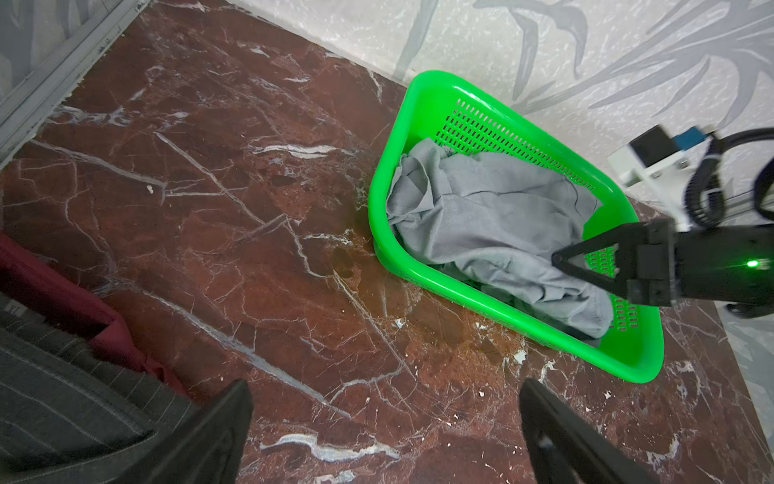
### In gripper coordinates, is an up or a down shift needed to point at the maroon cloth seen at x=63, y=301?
down

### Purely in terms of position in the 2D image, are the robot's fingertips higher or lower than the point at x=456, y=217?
lower

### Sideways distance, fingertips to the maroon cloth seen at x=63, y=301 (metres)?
left by 0.212

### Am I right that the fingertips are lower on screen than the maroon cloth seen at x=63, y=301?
yes

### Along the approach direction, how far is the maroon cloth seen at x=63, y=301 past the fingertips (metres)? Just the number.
0.085

